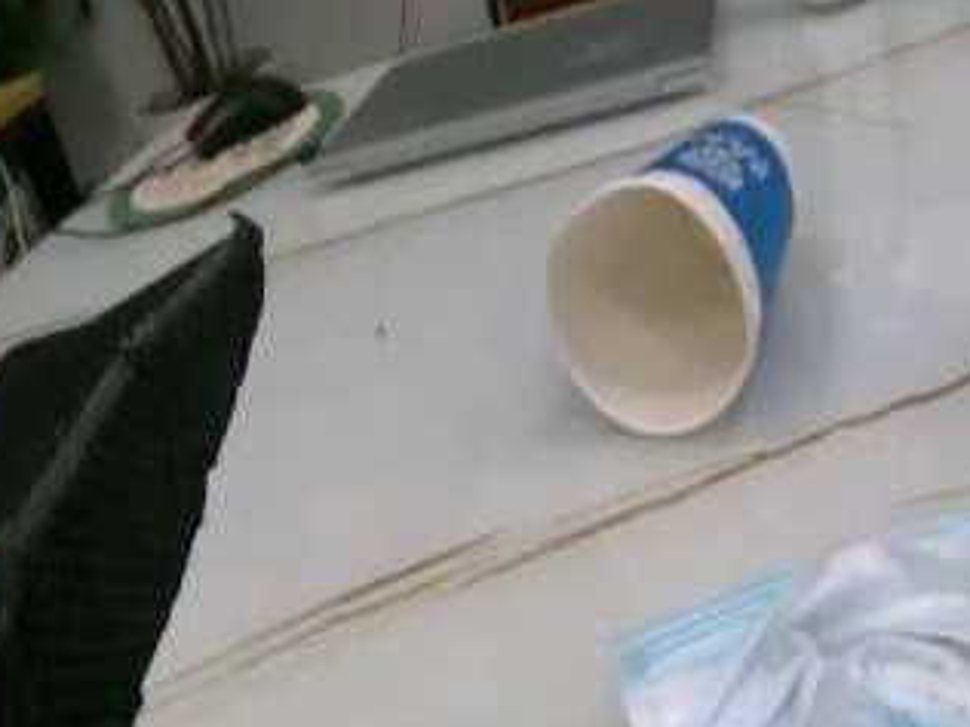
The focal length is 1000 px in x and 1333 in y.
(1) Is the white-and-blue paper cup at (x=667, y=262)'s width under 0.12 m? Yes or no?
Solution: yes
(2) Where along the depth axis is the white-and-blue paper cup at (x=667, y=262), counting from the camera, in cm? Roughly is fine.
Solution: 41 cm
